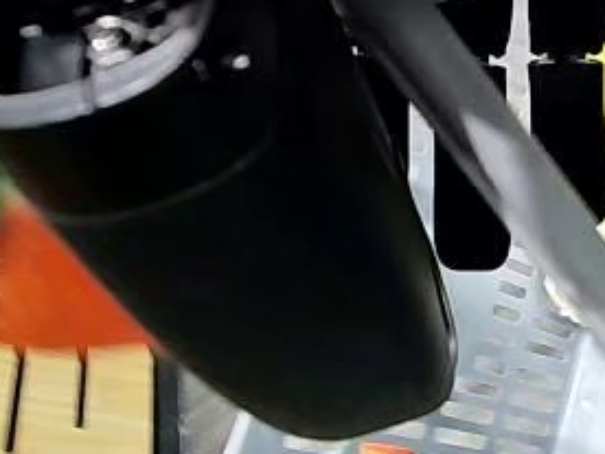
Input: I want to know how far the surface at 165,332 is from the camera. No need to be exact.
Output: approximately 76 mm
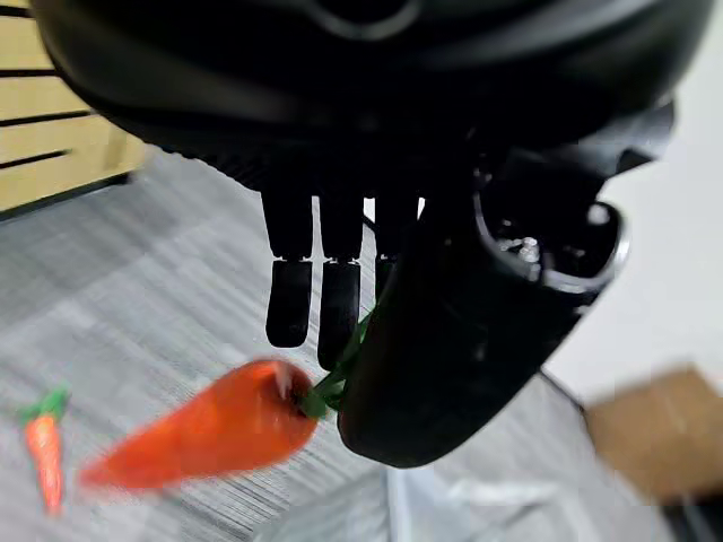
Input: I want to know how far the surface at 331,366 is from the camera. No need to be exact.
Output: approximately 133 mm
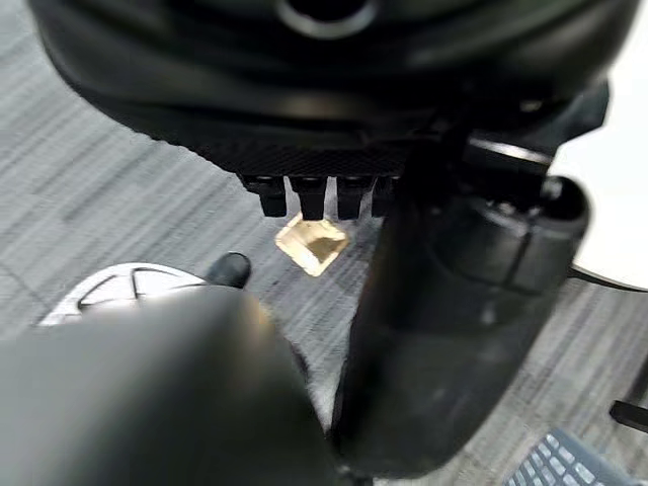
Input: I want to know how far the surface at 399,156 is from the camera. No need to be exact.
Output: approximately 71 mm
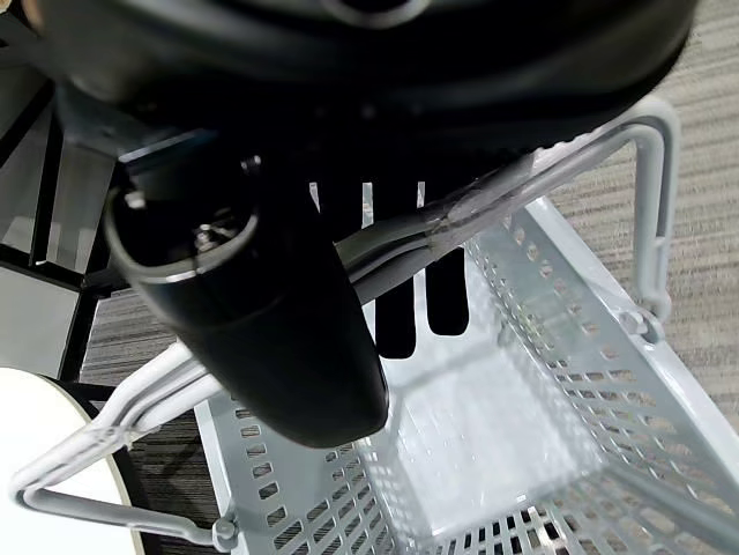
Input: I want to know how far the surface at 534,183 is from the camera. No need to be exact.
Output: approximately 92 mm
